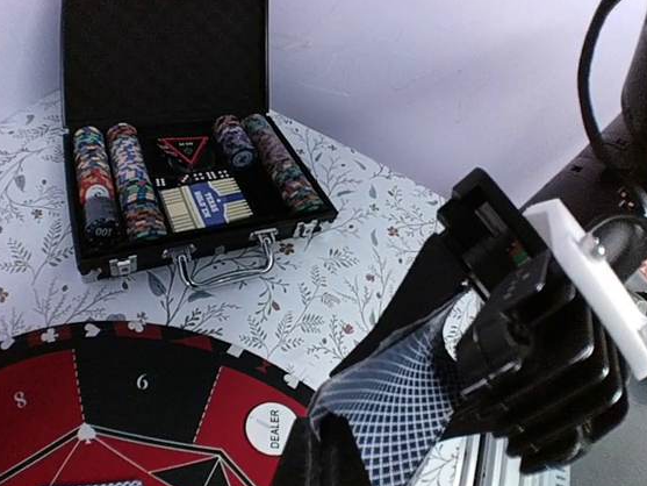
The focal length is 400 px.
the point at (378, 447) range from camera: 0.107 m.
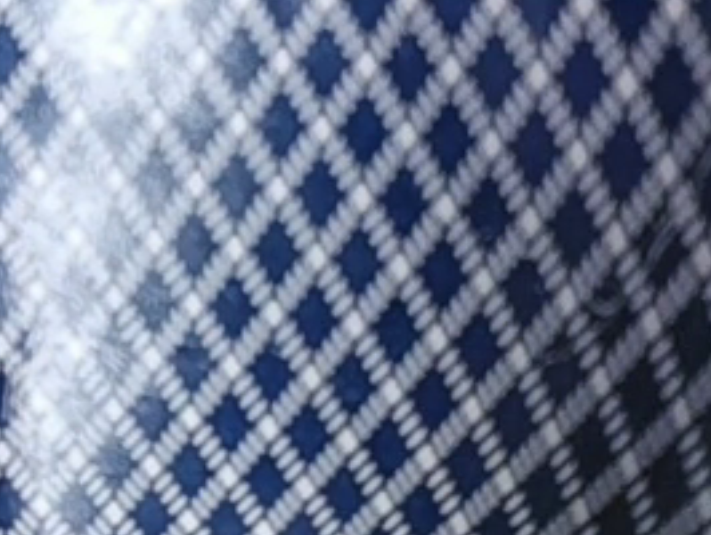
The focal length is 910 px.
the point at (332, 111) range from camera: 0.041 m.
